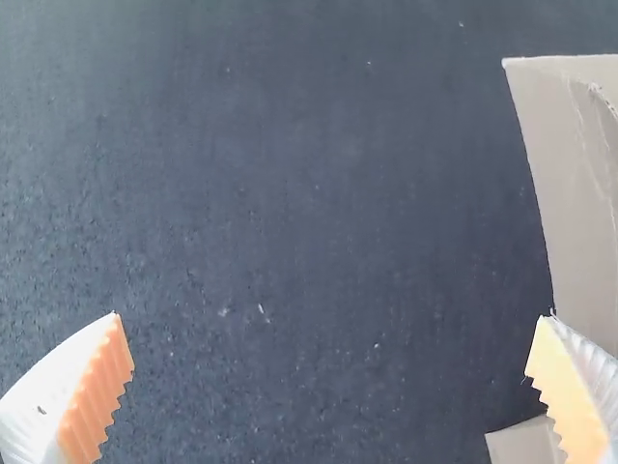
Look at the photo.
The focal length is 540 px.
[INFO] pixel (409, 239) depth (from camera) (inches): 11
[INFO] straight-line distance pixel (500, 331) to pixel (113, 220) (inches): 9
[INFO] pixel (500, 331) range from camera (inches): 11
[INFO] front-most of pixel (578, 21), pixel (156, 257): pixel (156, 257)
